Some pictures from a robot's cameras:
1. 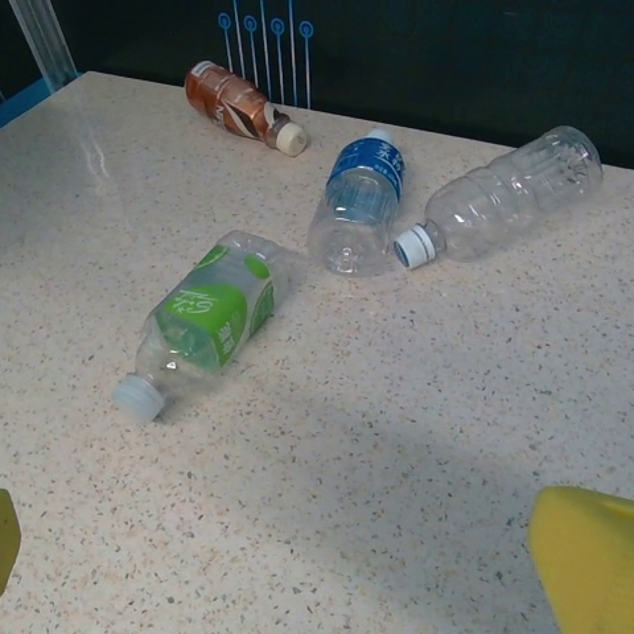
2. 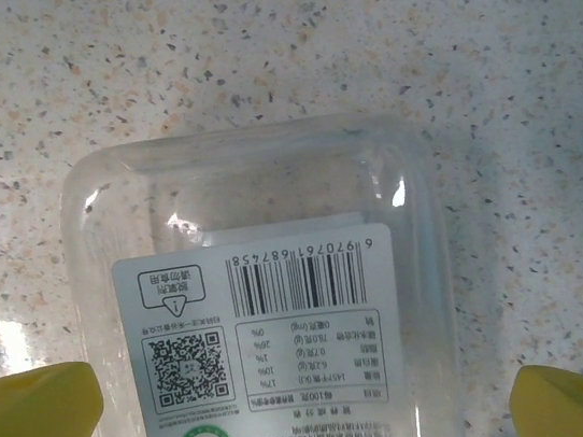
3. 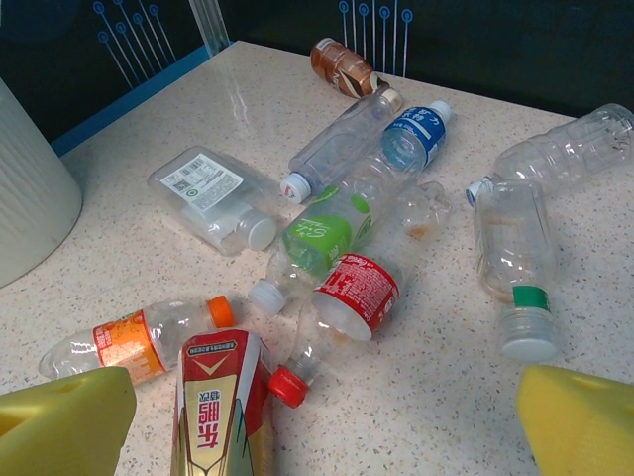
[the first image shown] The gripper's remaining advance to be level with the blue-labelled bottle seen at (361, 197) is 13 in.
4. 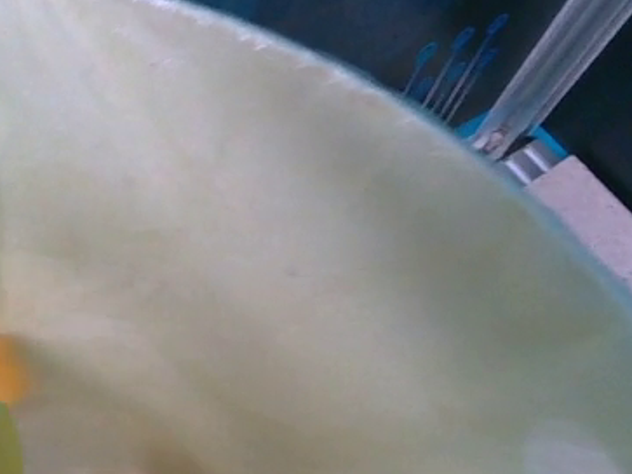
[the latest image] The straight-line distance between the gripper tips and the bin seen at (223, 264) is 4 in.
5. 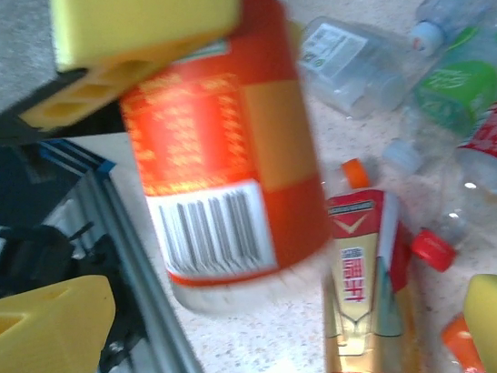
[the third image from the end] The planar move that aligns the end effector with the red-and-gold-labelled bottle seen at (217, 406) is 3 in left and 6 in down.
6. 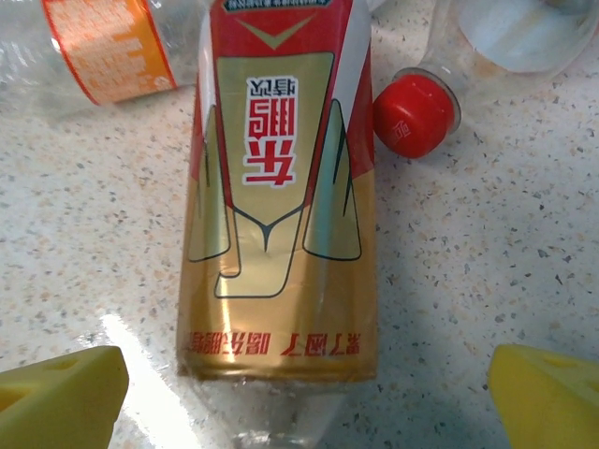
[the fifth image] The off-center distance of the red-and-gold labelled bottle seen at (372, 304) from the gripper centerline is 2 in right.
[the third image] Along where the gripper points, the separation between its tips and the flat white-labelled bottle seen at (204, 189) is 13 in.
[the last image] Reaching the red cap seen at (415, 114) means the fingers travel 2 in right, 2 in up and 3 in forward.
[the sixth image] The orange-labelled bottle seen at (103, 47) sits 6 in from the gripper's fingertips.
